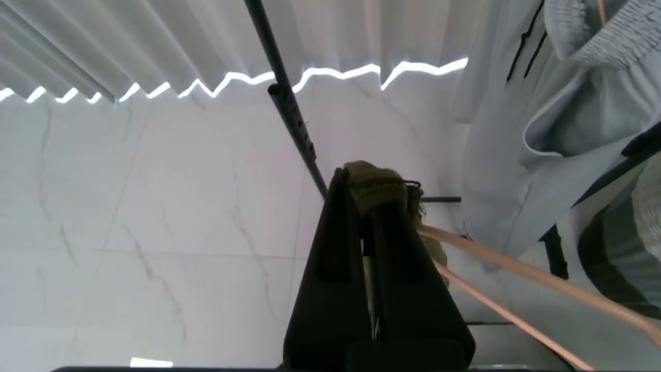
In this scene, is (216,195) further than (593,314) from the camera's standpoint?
Yes

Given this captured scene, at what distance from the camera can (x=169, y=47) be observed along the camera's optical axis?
53.35 inches

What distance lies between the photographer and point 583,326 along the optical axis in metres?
1.014

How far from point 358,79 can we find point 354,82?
24mm

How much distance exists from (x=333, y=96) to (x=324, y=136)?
206mm

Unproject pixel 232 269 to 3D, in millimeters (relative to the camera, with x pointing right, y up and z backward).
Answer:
(-349, -297, -1229)

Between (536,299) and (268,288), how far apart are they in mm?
887

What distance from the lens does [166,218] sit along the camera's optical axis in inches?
52.93

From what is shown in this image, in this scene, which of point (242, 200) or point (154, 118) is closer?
point (242, 200)

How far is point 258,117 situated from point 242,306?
0.794 meters

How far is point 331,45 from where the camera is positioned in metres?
1.385

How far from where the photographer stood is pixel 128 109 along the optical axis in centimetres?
160.6

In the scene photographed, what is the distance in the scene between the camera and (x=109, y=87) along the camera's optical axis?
5.184 ft

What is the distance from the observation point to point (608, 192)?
111.8 centimetres

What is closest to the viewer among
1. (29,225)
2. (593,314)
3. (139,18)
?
(593,314)

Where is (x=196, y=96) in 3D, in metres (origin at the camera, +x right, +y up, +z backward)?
(-0.622, 0.434, -1.578)

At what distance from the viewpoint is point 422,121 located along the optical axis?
1.369m

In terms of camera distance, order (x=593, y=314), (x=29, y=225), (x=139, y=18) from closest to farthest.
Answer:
(x=593, y=314), (x=139, y=18), (x=29, y=225)

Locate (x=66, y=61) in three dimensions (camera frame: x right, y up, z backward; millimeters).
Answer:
(-1119, 544, -1412)

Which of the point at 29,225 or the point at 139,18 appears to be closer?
the point at 139,18

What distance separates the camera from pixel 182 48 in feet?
4.392

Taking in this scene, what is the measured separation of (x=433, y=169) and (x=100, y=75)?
4.997ft

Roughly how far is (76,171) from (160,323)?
85.0 centimetres
